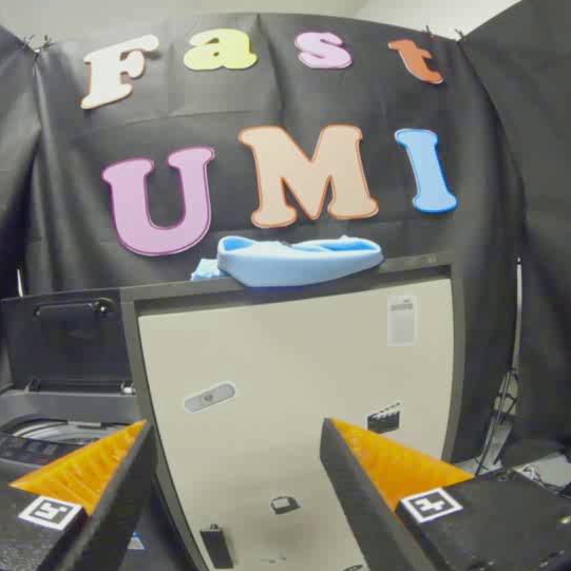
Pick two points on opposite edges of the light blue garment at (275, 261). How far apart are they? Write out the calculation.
Real size: about 16.2 cm
Edges: (216, 261), (380, 261)
Size in the image = 380 - 216 = 164 px
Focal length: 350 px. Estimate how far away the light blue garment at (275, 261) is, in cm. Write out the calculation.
Distance = focal length * real size / size in the image = 350 * 16.2 / 164 = 34.6 cm
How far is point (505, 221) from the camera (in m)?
0.812
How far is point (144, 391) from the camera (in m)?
0.329
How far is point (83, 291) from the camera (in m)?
0.608
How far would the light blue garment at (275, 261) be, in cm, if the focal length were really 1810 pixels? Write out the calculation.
Distance = focal length * real size / size in the image = 1810 * 16.2 / 164 = 178.8 cm
